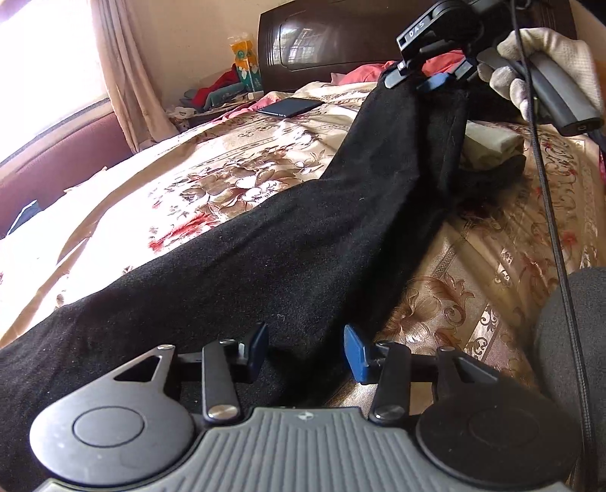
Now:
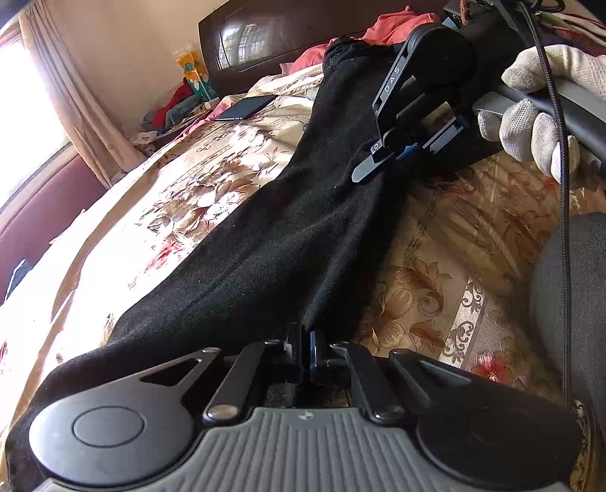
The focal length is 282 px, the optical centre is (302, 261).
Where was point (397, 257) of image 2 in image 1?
[428, 269]
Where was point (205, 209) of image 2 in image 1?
[244, 190]
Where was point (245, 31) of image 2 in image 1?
[302, 33]
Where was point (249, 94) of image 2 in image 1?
[295, 94]
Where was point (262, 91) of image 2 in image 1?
[309, 94]
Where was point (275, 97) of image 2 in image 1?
[322, 103]
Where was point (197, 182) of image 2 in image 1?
[237, 164]
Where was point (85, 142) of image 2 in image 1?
[122, 102]
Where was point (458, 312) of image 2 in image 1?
[476, 328]
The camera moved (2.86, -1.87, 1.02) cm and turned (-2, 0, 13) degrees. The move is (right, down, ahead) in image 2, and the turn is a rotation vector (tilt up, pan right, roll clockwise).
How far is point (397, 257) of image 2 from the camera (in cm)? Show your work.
In image 1: (428, 269)
Lens distortion: too large to triangulate
Depth by eye ≈ 18.6 cm
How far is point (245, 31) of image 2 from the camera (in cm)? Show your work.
In image 1: (302, 33)
Lens distortion: too large to triangulate
Depth by eye ≈ 95.6 cm
